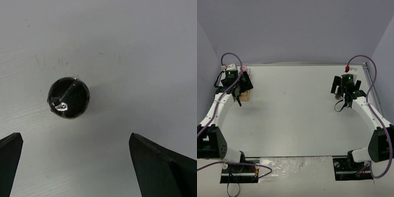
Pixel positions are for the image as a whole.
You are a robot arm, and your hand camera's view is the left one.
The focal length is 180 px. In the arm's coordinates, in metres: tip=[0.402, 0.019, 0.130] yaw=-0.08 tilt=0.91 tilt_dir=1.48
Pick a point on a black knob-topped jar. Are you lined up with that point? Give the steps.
Black knob-topped jar: pixel (69, 98)
Going straight down, the gripper lands at: (75, 129)
Gap right in the image: about -0.005 m
Gap up in the image: about 0.035 m
Image right, in the arm's axes = (cos(yaw), sin(yaw)) = (cos(-0.08), sin(-0.08)) = (0.997, -0.080)
Image up, in the arm's axes = (-sin(yaw), cos(yaw)) = (0.080, 0.997)
Move = gap right * image right + gap up * image up = -0.005 * (0.997, -0.080) + 0.035 * (0.080, 0.997) = (-0.002, 0.035) m
New position = tip + move = (0.402, 0.019) + (-0.002, 0.035) = (0.400, 0.054) m
Length of the move = sqrt((-0.002)^2 + 0.035^2) = 0.035 m
Lined up (within 0.02 m)? 0.035 >= 0.02, so no
